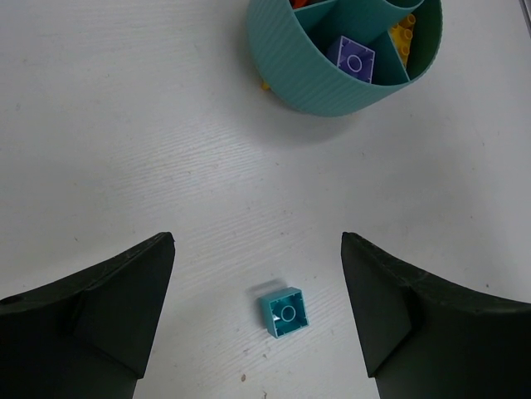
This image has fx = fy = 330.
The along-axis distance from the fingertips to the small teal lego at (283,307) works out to 2.2 cm.
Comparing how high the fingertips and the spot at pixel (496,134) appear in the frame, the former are lower.
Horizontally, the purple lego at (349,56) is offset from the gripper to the right.
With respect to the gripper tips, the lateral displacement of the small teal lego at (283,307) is 1.9 cm right.
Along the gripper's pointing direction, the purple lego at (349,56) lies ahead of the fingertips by 15.3 cm.
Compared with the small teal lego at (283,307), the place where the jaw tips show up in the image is higher.
